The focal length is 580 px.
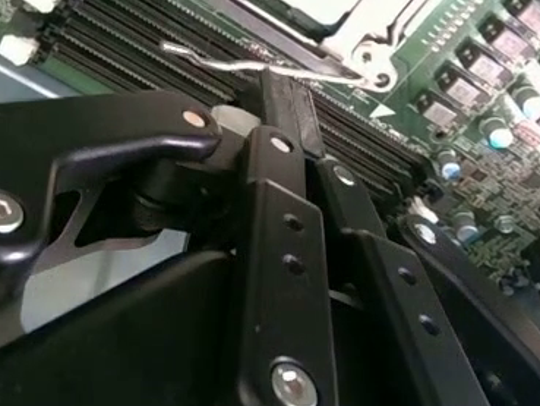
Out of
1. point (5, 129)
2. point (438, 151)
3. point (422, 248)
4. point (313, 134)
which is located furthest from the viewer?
point (438, 151)

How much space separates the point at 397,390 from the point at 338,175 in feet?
0.182

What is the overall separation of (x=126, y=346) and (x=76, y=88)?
0.483ft

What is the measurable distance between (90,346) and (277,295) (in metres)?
0.024

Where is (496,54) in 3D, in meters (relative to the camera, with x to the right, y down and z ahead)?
(0.073, -0.047, 0.186)

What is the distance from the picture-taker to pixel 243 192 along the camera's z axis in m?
0.101

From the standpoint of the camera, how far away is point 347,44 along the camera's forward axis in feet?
0.588

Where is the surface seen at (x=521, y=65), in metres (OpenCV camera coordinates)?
(0.082, -0.045, 0.192)

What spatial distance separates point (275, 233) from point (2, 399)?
0.045 m

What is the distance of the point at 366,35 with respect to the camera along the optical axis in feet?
0.591

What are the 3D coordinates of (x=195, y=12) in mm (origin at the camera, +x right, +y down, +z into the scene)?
(-24, -60, 179)

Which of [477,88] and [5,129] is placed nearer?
[5,129]

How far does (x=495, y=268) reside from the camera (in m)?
0.254

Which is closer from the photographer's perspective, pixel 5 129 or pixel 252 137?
pixel 5 129

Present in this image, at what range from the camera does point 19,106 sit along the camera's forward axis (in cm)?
8.9

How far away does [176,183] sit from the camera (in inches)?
4.24

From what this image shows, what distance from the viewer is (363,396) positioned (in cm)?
7.8

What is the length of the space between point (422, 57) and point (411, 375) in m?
0.137

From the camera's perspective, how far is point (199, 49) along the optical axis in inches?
7.29

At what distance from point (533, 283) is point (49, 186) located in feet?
0.687

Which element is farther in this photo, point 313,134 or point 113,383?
point 313,134

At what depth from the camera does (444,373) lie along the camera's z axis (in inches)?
3.08

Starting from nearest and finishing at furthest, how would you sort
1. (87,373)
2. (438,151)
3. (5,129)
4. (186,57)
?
(87,373), (5,129), (186,57), (438,151)
